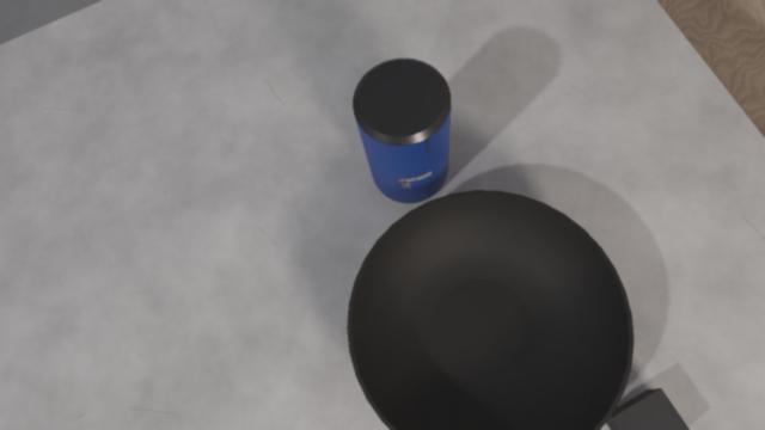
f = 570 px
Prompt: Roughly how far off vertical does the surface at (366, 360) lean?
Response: 28°

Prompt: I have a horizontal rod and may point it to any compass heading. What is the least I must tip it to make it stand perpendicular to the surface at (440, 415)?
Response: 52°

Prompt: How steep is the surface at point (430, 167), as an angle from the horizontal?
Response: 90°

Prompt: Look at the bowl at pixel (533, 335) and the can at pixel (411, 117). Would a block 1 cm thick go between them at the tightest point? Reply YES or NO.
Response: YES

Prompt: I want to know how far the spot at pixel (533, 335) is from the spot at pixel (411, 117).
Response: 19 cm

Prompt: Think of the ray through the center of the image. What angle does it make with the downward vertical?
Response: 19°

